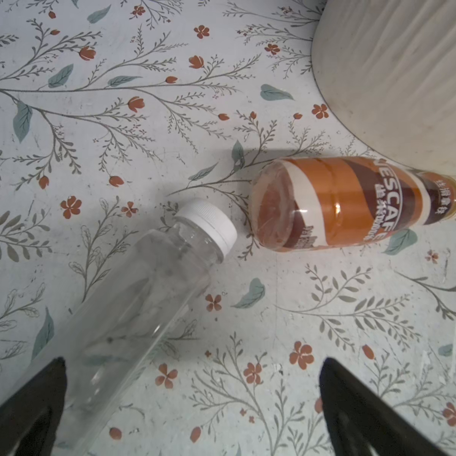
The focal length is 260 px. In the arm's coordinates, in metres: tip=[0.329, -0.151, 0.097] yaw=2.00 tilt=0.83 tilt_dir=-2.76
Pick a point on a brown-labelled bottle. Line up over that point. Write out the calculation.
Brown-labelled bottle: pixel (340, 201)
Going straight down, the gripper lands at: (183, 356)
Gap right in the image ≈ 0.089 m
Gap up in the image ≈ 0.078 m
Image right, in the arm's axes = (cos(yaw), sin(yaw)) = (cos(2.00), sin(2.00)) = (-0.416, 0.909)
Image up, in the arm's axes = (-sin(yaw), cos(yaw)) = (-0.909, -0.416)
Move = gap right · image right + gap up · image up = 0.089 · (-0.416, 0.909) + 0.078 · (-0.909, -0.416) = (-0.108, 0.048) m
Goal = tip + move = (0.329, -0.151) + (-0.108, 0.048) = (0.221, -0.103) m
Distance to move = √((-0.108)² + 0.048²) = 0.118 m
Already lined up (within 0.02 m)? 0.118 ≥ 0.02, so no
